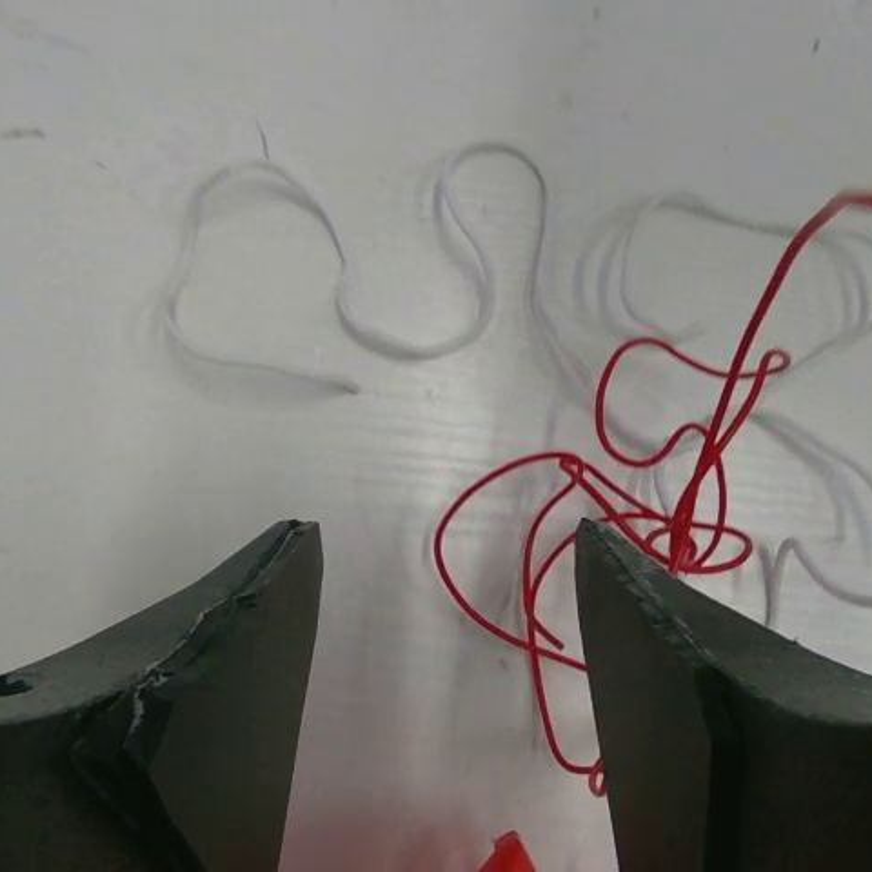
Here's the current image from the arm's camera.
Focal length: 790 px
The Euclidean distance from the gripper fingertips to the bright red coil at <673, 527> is 10 cm.
